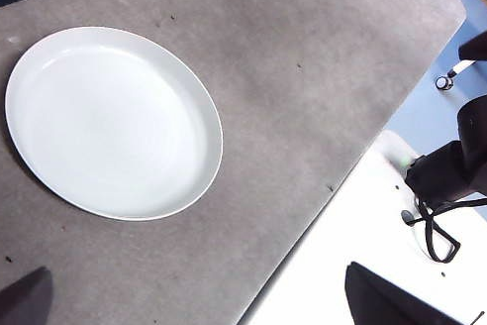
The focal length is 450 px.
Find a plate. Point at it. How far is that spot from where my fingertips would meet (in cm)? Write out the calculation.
Where the fingertips would meet: pixel (204, 277), depth ≈ 12.3 cm
Plate: pixel (114, 122), depth ≈ 39.4 cm
Forward = object depth − fingertip depth = 39.4 − 12.3 = 27.1 cm
Right of the fingertips ≈ -7.7 cm
Down from the fingertips ≈ -7.1 cm
Distance = √(forward² + right² + down²) = √(27.1² + (-7.7)² + (-7.1)²) = 29.1 cm
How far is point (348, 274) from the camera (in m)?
0.118
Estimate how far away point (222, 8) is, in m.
0.534
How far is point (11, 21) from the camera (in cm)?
39.5
